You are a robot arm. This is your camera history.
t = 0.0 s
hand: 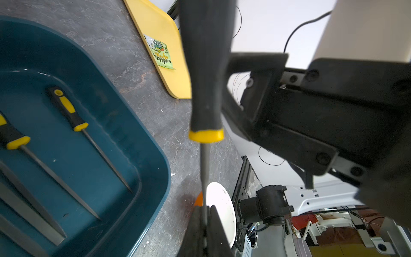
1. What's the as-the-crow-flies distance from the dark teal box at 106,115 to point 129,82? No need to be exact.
12 centimetres
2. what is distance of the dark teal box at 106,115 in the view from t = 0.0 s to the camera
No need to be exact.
22 centimetres
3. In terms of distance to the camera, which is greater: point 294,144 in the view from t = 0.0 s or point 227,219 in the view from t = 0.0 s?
point 227,219 in the view from t = 0.0 s
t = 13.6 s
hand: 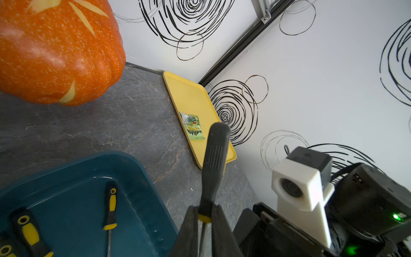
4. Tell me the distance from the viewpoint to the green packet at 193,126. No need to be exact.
51 centimetres
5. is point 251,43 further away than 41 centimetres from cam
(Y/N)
Y
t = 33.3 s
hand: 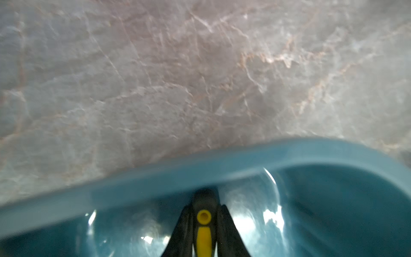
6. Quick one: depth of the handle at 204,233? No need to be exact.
7 centimetres
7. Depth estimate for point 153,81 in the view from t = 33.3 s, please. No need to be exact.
9 centimetres
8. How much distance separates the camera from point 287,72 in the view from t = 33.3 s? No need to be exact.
10 centimetres
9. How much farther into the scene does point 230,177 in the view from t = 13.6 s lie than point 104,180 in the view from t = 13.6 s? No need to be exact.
30 centimetres
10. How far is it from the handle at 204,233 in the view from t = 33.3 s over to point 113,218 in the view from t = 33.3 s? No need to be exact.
6 centimetres
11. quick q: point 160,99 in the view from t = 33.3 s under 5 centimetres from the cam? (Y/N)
N
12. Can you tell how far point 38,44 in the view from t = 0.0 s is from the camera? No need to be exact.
18 centimetres
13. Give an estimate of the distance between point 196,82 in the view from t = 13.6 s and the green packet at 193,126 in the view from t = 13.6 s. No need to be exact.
35 centimetres
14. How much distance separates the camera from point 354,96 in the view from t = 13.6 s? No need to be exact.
49 centimetres
